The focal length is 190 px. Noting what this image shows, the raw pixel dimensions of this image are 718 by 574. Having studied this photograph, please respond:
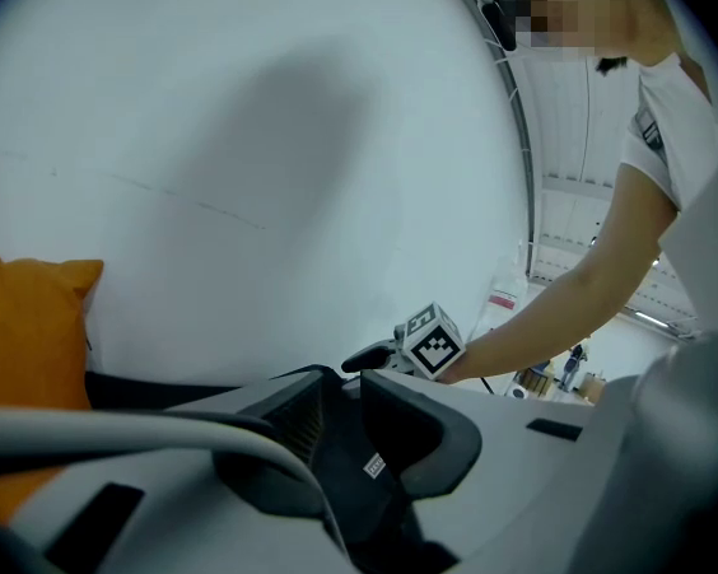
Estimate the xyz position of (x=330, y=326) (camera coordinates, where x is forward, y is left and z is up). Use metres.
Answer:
(0.412, 0.062, -0.087)

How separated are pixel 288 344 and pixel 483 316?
55.33 inches

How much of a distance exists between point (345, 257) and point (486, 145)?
0.987 metres

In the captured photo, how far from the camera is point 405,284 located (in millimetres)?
552

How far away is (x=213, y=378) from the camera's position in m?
0.267

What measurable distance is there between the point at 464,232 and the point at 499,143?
0.778 m

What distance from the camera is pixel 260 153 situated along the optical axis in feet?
0.732

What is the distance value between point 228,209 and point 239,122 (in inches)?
5.07

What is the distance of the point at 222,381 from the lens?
11.02 inches

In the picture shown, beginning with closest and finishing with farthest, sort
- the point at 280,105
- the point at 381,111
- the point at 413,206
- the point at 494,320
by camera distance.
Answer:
the point at 280,105 < the point at 381,111 < the point at 413,206 < the point at 494,320

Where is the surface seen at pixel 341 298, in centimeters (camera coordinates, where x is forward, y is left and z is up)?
(41.0, 3.7, -2.5)

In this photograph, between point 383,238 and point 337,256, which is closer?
point 337,256

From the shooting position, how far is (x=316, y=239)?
1.087 feet

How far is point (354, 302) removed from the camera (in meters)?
0.439

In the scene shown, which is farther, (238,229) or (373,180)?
(373,180)

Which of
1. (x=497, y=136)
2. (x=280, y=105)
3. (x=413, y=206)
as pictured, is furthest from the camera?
(x=497, y=136)

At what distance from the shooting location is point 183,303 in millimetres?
210

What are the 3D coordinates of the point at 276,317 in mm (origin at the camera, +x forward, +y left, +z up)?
(321, 145, -56)

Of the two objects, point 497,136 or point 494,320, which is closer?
point 497,136

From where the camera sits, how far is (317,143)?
273 mm

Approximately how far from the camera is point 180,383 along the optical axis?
22.5cm

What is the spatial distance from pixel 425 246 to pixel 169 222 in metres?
0.596

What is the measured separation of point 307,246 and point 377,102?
352mm
